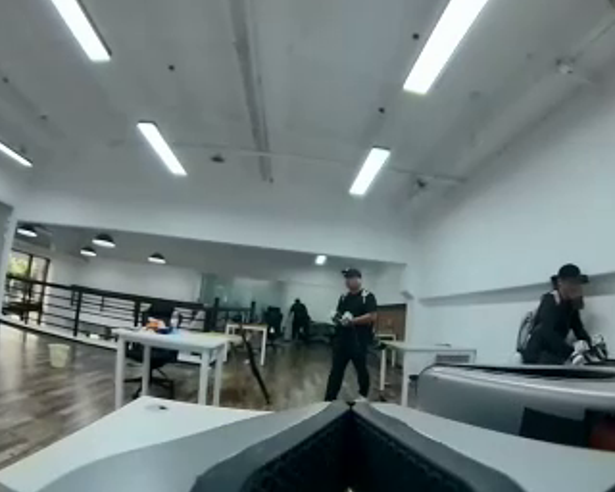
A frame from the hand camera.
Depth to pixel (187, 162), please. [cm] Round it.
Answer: 465 centimeters
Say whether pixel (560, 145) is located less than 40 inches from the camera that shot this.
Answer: Nope
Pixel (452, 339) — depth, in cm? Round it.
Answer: 354 centimeters
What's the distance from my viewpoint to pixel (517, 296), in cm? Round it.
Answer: 246 centimeters
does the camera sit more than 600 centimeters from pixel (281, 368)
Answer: Nope
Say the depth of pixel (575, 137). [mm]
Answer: 1787 millimeters
